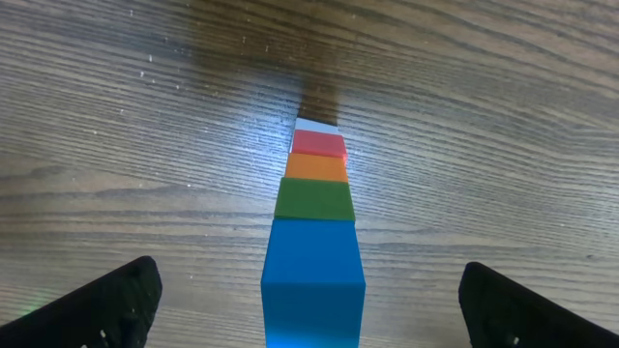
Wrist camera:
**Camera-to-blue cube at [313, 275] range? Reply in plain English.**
Its depth is about 8.7 centimeters.

